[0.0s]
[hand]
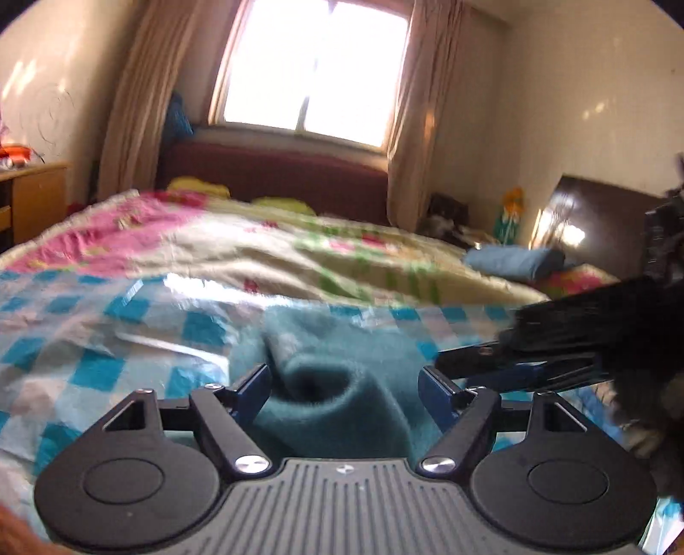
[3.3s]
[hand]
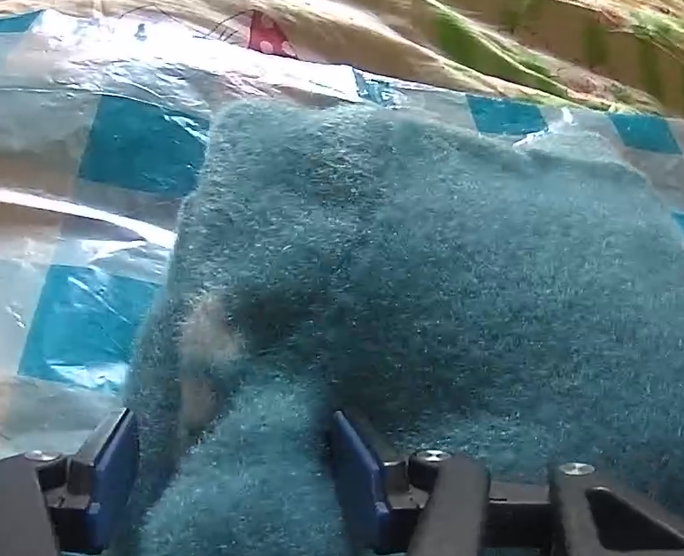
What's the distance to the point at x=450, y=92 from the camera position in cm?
44cm.

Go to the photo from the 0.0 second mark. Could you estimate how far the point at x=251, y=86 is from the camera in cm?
200cm.

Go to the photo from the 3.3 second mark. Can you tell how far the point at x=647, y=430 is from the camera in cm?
16cm.

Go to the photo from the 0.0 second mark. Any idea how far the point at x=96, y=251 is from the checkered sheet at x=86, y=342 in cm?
40cm.

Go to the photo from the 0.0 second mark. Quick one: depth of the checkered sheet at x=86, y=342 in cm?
28cm.

